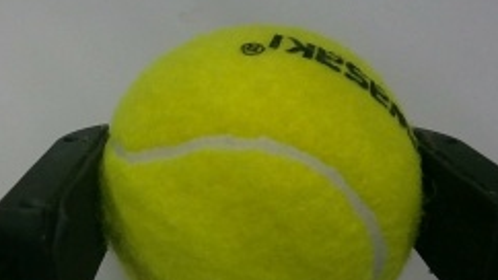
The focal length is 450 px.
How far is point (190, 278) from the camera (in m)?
0.074
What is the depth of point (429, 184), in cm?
8.6
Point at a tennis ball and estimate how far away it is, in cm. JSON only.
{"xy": [262, 186], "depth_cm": 6.9}
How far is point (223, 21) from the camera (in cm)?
16.7
